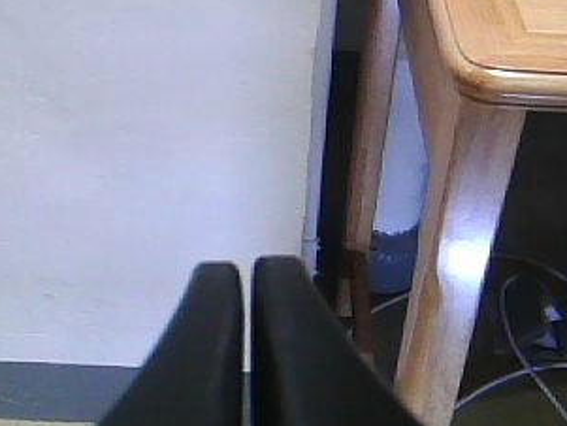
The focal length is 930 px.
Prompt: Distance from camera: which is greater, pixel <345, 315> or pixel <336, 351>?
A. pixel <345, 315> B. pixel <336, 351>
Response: A

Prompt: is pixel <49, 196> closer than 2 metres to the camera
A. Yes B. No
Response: A

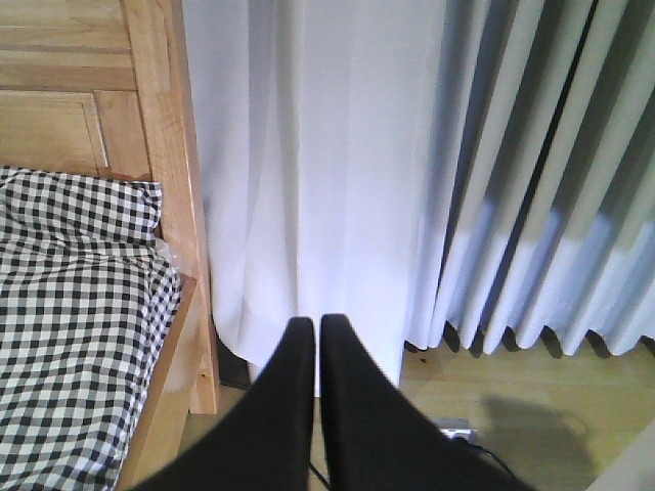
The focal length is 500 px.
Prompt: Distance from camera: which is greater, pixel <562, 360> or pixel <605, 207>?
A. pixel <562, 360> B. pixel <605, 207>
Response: A

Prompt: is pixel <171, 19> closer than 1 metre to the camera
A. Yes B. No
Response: A

